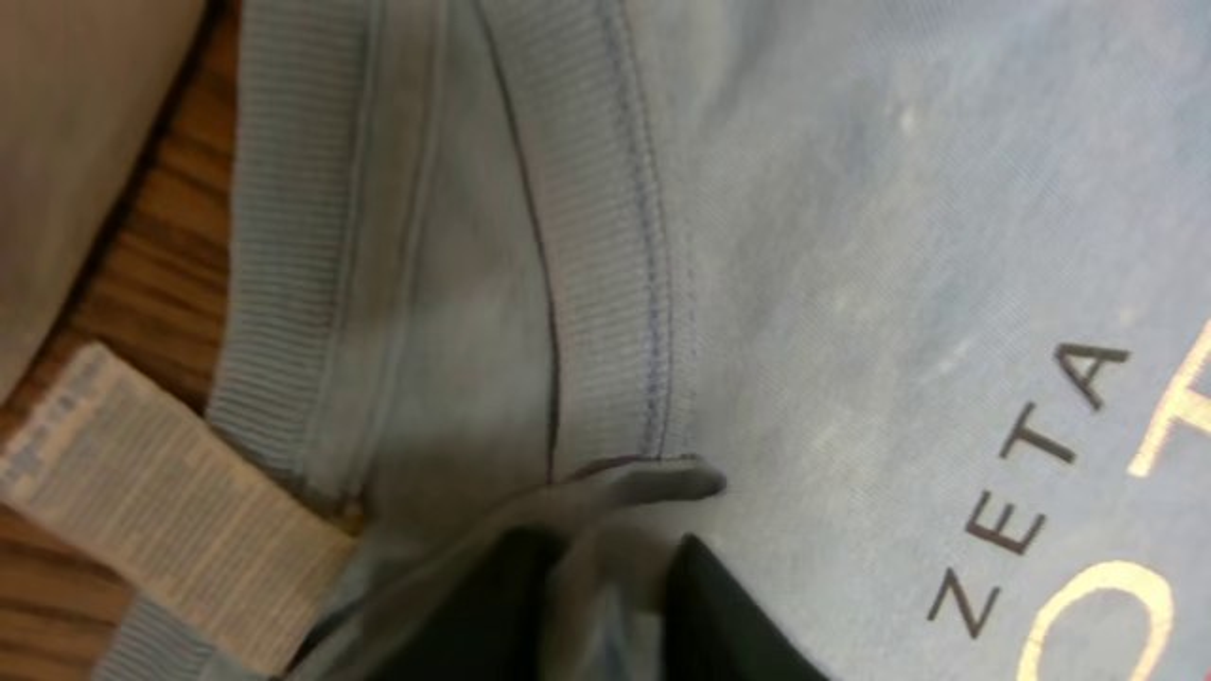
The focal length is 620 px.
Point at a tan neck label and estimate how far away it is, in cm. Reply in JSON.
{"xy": [123, 475], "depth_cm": 8.7}
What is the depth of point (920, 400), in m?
0.10
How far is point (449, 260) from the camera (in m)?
0.09
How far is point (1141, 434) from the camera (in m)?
0.11
